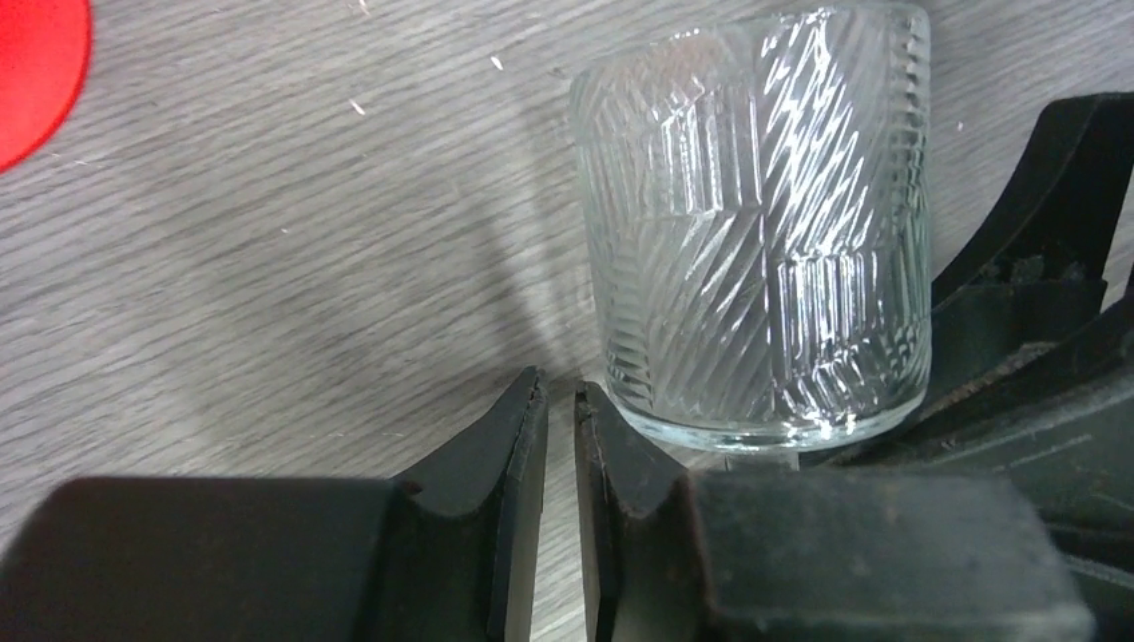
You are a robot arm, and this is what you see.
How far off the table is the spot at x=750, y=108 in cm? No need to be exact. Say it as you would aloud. Six centimetres
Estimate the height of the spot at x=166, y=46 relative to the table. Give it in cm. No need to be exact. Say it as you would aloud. Zero centimetres
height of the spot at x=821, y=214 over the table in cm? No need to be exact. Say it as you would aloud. Six centimetres
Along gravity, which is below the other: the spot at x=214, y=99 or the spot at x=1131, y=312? The spot at x=214, y=99
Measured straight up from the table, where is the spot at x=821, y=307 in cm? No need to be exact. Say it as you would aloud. Six centimetres
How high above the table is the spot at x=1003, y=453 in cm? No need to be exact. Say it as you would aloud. Eight centimetres
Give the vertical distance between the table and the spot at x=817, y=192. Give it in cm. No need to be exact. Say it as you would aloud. Six centimetres
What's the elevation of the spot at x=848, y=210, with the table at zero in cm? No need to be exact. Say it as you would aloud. Six centimetres
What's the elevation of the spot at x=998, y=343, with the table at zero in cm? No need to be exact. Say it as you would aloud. Five centimetres
